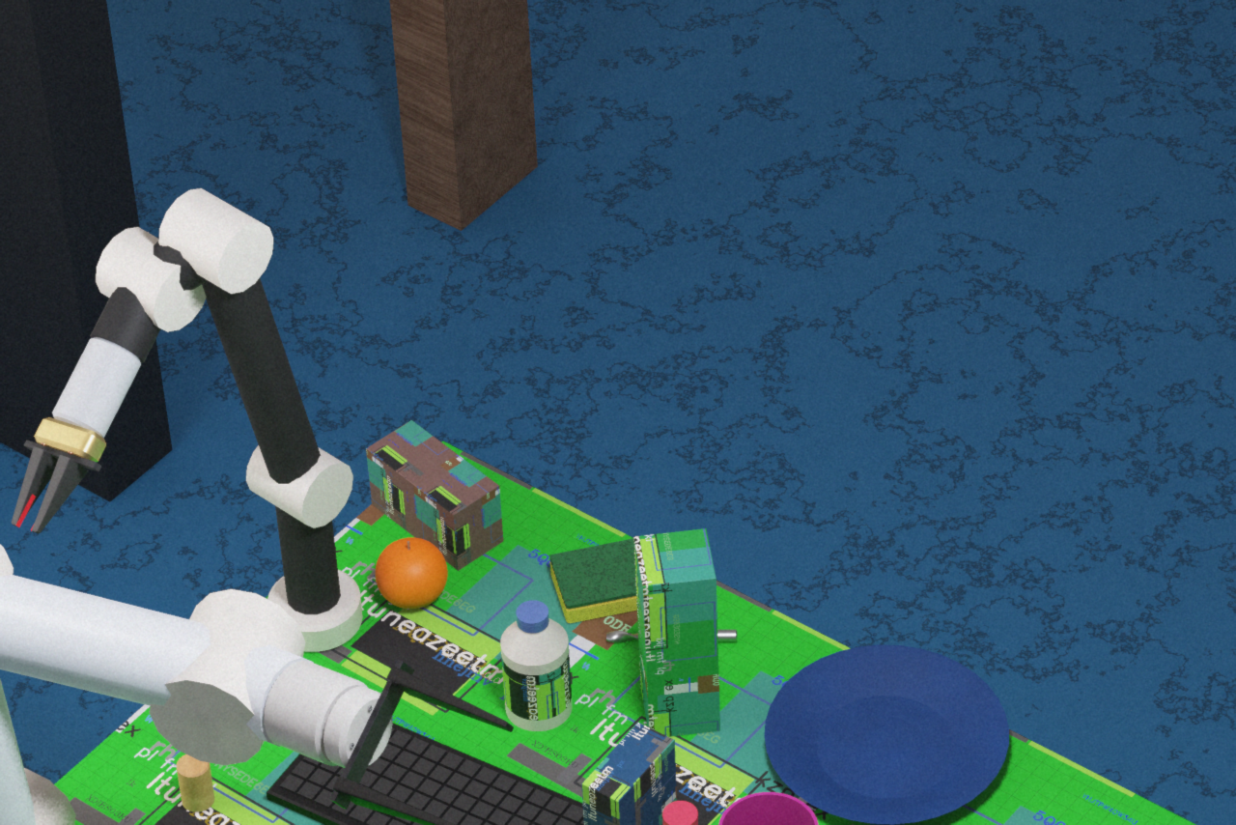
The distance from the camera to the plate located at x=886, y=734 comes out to 3.90 meters.
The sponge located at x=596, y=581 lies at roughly 4.03 meters from the camera.
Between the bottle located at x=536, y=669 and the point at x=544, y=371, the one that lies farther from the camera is the point at x=544, y=371.
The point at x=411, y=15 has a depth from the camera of 5.39 meters.
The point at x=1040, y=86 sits 5.78 meters from the camera.
